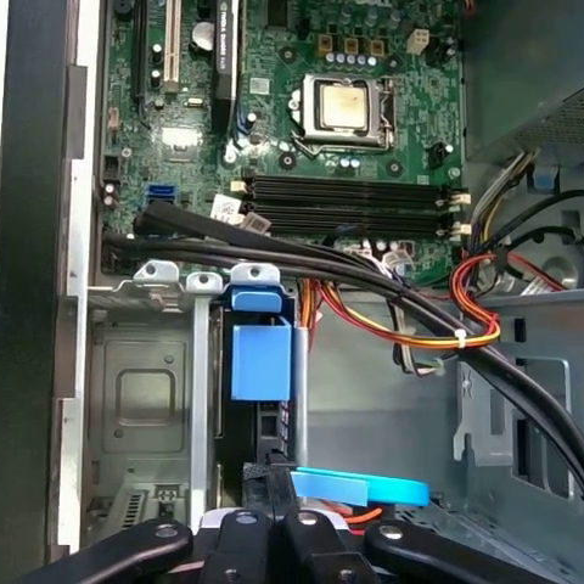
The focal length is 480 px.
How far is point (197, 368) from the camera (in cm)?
16.7
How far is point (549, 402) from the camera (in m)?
0.22
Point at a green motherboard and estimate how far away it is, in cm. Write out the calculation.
Pixel: (161, 140)
Edges: (102, 116), (460, 116)
Size in pixels = 460 - 102 = 358 px
Physical size ≈ 24.6 cm
Distance from the camera = focal length × physical size / size in pixels = 480 × 24.6 / 358 = 33.0 cm
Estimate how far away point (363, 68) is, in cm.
33.0
